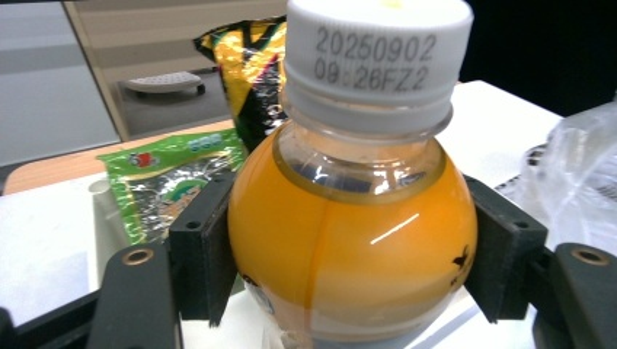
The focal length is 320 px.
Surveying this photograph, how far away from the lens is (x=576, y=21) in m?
0.95

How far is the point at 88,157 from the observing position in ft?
1.42

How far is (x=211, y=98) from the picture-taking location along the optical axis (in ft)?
6.05

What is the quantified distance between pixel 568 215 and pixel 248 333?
0.872 feet

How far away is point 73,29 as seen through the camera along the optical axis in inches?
42.52

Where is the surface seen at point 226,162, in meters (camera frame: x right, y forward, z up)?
(-0.072, 0.275, 0.011)

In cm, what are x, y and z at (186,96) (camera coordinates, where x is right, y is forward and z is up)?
(-71.4, 184.1, 45.5)

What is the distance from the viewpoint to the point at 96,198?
0.24 metres

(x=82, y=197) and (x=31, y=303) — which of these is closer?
(x=31, y=303)

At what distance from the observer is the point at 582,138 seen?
25.8cm

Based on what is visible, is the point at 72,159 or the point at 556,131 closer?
the point at 556,131

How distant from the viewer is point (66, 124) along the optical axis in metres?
1.22

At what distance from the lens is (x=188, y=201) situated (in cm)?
26.0

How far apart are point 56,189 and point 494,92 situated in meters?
0.71

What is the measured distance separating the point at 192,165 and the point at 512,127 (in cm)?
49.4

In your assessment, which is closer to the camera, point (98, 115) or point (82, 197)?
point (82, 197)

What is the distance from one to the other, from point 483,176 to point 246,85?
323mm

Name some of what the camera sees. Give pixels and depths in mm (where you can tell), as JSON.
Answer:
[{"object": "bottle", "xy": [352, 234]}, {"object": "green packet", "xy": [165, 178], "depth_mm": 255}]
